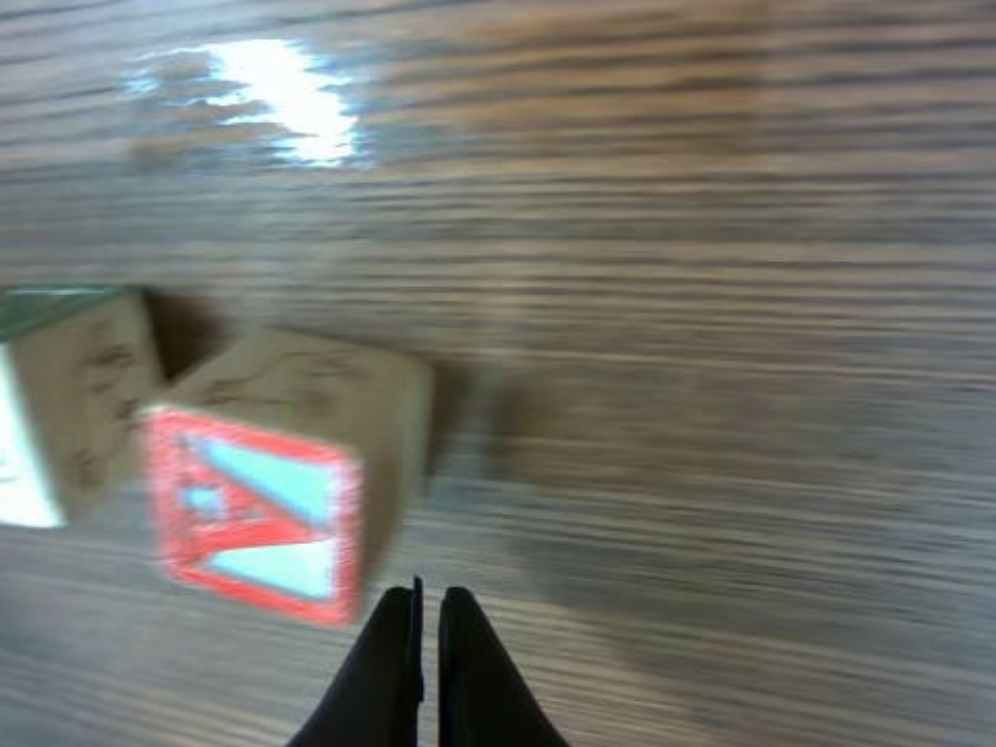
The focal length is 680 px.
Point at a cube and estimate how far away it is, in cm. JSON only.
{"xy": [285, 432], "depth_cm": 8.2}
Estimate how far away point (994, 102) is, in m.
0.073
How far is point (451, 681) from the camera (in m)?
0.068
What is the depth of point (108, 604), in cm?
15.3
